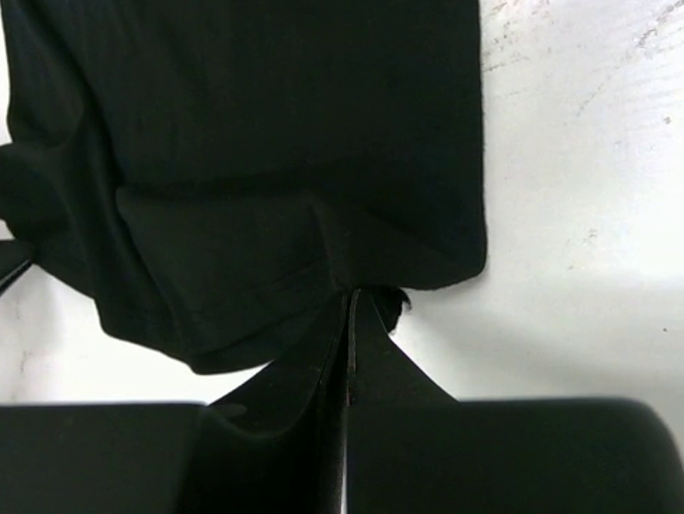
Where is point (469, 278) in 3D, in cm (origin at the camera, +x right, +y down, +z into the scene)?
(4.3, 0.7, 18.9)

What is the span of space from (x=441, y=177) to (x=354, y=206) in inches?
1.44

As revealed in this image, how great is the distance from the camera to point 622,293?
159 millimetres

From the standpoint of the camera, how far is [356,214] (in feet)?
0.68

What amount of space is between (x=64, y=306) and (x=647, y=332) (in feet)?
1.27

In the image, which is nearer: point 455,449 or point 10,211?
point 455,449

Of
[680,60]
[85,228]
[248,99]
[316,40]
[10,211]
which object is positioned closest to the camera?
[680,60]

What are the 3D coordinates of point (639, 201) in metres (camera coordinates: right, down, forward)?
(0.084, -0.016, 0.153)

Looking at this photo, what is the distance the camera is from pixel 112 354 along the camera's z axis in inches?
14.57

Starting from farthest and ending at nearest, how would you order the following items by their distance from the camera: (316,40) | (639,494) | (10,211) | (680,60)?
(10,211)
(316,40)
(680,60)
(639,494)

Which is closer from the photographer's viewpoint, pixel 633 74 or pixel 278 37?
pixel 633 74

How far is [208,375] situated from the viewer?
301mm

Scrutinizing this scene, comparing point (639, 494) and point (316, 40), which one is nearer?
point (639, 494)

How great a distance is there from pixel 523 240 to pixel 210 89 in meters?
0.17

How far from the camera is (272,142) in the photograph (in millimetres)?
244

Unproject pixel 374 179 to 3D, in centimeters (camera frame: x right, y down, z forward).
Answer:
(1.2, -3.0, 20.9)

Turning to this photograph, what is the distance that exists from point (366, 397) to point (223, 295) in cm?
20.4

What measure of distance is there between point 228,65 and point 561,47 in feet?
0.50

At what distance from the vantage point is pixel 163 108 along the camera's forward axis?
0.967 ft

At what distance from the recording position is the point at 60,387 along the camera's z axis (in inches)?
16.96

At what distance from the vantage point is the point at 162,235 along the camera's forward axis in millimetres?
294

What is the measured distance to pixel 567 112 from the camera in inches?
6.43

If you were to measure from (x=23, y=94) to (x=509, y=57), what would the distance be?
1.230ft
